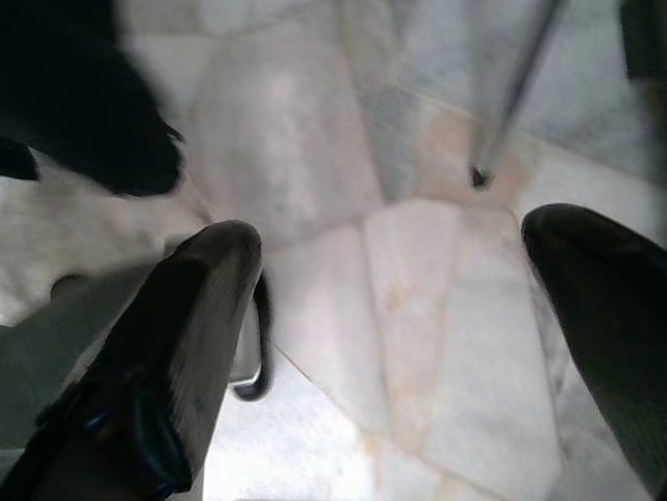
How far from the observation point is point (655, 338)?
0.062 meters

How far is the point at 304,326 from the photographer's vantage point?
59.2 centimetres

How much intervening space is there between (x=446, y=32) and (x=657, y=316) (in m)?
0.610

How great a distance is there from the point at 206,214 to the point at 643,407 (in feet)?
1.849

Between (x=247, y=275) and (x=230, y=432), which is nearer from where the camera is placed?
(x=247, y=275)

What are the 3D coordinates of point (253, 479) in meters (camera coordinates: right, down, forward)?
(-0.115, 0.340, 0.611)

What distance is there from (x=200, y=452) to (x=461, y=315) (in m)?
0.579

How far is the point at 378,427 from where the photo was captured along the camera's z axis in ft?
2.011

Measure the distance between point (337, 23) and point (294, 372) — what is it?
1.594 feet

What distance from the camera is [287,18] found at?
22.45 inches

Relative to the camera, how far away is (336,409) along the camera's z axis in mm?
606

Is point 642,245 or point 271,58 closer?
point 642,245

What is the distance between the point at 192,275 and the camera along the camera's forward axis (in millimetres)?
69

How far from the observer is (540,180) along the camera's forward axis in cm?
59.5

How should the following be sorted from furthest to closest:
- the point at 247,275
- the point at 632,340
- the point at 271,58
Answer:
the point at 271,58
the point at 247,275
the point at 632,340

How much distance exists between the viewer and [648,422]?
0.066 meters

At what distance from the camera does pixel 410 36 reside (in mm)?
580

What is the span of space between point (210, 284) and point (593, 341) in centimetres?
7.0

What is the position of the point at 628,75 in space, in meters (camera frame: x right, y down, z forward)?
(0.419, -0.240, 0.593)

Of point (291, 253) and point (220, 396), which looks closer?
point (220, 396)

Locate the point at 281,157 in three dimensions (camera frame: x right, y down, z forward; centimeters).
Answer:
(-7.0, -12.2, 58.2)

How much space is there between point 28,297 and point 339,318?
0.430m

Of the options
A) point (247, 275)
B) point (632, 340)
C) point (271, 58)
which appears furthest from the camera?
point (271, 58)
